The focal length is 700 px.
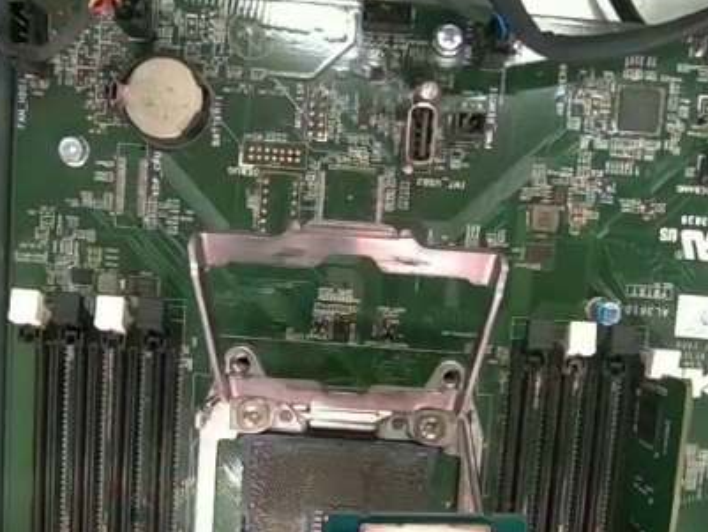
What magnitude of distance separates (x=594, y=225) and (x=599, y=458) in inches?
2.50

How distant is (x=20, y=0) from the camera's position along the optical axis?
18.2 centimetres

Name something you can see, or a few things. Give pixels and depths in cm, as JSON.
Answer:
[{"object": "round coin battery", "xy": [165, 98], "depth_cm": 18.5}, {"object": "green motherboard", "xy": [615, 220], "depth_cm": 18.8}, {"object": "socket", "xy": [290, 490], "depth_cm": 18.4}, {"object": "hinged metal load plate", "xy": [352, 255], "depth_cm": 18.9}]

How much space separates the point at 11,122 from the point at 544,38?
13.9 cm

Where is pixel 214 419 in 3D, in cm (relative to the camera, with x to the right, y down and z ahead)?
(-3.8, 4.2, 18.8)

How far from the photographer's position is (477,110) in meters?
0.181

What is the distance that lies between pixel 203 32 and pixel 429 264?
0.279 feet

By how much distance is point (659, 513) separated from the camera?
0.524 feet

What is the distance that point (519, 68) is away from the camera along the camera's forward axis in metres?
0.189

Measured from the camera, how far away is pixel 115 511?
0.615 feet

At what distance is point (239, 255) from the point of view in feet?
0.619

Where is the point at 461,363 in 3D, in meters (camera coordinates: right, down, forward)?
(0.029, 0.027, 0.189)

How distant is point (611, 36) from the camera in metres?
0.180

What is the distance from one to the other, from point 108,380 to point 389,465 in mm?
79

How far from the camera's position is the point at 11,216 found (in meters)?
0.192
